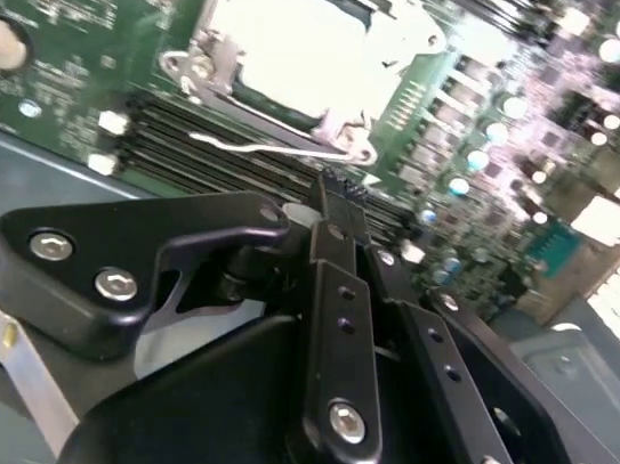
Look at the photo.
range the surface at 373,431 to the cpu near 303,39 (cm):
15.6
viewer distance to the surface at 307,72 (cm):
18.6
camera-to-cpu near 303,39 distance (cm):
17.9
